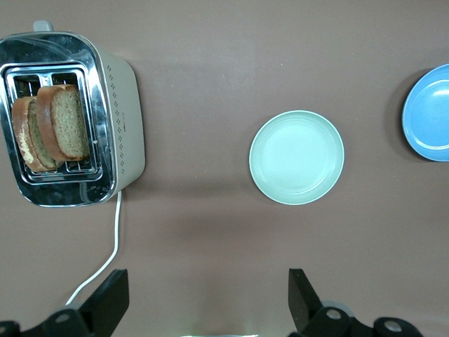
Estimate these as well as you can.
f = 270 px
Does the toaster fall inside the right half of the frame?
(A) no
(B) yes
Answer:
A
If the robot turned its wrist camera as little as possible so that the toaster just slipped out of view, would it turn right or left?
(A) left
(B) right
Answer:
B
